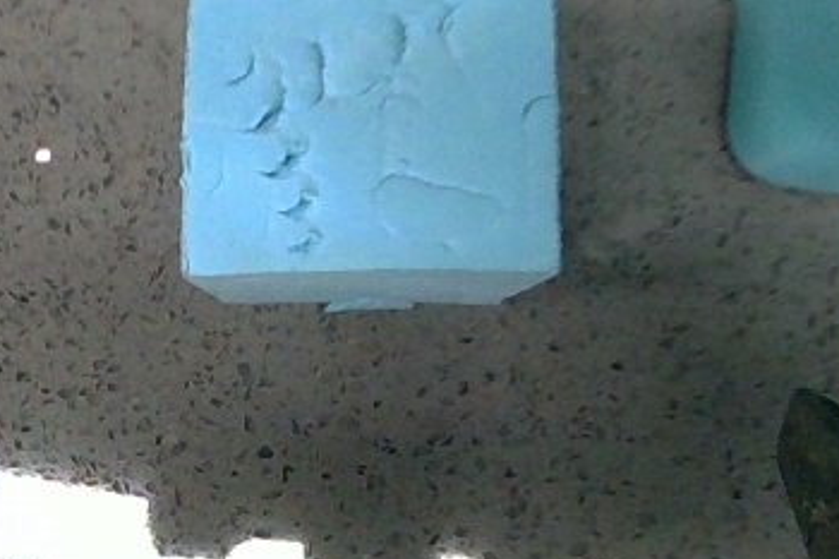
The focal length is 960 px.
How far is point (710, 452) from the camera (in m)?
0.19
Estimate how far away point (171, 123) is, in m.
0.21
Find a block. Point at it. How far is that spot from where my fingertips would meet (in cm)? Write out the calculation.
Where the fingertips would meet: pixel (366, 416), depth ~ 10.0 cm
Block: pixel (375, 111), depth ~ 14.9 cm
Forward = object depth - fingertip depth = 14.9 - 10.0 = 4.9 cm
Right of the fingertips ~ 0.5 cm
Down from the fingertips ~ -3.6 cm
Total distance = sqrt(forward**2 + right**2 + down**2) = sqrt(4.9**2 + 0.5**2 + (-3.6)**2) = 6.1 cm
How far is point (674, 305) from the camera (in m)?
0.20
